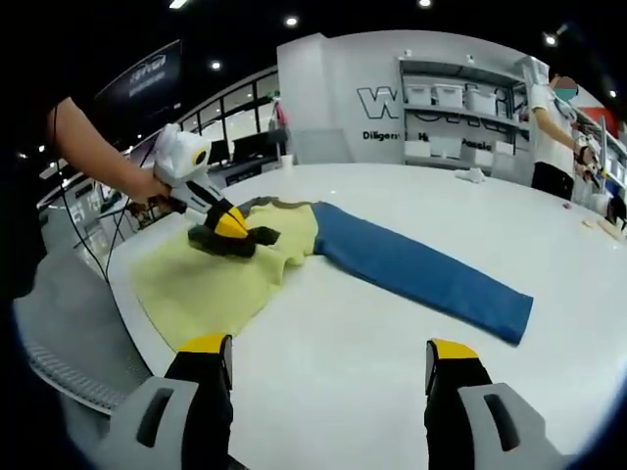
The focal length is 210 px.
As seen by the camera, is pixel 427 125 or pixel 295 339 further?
pixel 427 125

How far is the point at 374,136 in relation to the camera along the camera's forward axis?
2392 mm

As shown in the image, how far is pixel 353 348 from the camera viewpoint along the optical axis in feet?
0.53

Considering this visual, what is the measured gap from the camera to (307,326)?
186mm

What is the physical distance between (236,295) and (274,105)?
2937 millimetres

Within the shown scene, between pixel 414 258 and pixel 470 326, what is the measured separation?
0.12 metres

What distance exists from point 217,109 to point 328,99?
3.16 meters

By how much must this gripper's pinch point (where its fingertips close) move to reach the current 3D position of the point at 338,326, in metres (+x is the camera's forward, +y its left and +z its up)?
(0.055, -0.002, -0.020)

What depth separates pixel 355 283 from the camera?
0.772 feet

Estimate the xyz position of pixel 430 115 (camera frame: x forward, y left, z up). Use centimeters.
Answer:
(194.7, -130.8, 161.3)

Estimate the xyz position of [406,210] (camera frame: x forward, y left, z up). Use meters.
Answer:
(0.421, -0.176, 0.077)

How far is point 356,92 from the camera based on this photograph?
2.17 metres

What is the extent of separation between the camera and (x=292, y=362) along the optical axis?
15.1cm

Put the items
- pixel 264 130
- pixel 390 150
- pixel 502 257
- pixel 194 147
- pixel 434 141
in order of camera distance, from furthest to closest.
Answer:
pixel 264 130, pixel 390 150, pixel 434 141, pixel 502 257, pixel 194 147

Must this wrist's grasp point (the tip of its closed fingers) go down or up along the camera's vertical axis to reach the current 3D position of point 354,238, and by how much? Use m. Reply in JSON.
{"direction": "up", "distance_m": 0.066}

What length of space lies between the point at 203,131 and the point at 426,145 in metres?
5.08

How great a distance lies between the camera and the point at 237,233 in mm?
276

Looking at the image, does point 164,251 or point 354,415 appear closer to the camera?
point 354,415

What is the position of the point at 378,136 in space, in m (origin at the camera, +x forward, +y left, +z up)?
(2.371, -0.702, 1.416)

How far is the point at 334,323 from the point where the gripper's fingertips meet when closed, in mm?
62

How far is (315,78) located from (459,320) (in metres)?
2.98

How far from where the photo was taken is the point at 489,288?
187mm

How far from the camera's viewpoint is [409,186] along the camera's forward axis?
602mm

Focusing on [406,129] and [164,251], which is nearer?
[164,251]

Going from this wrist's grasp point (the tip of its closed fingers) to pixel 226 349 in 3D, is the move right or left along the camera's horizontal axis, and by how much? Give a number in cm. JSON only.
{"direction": "left", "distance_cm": 6.2}

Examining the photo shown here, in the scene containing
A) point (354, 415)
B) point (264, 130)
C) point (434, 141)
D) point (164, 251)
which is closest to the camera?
point (354, 415)

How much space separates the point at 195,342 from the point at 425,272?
0.793 feet
